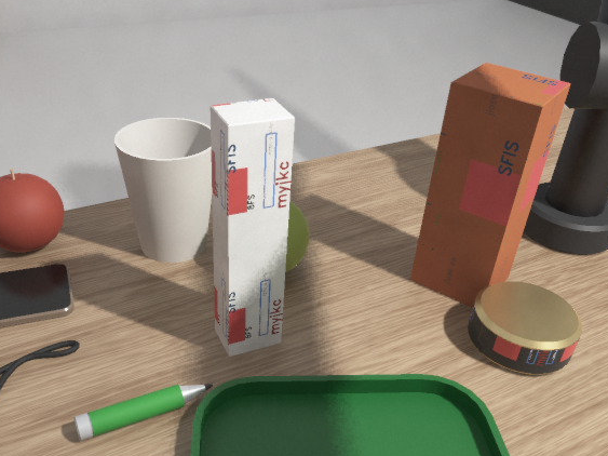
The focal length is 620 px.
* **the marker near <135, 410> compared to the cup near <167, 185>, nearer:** The marker.
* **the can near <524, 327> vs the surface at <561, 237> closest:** The can near <524, 327>.
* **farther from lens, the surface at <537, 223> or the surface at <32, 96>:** The surface at <32, 96>.
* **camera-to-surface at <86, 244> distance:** 60.6 centimeters.
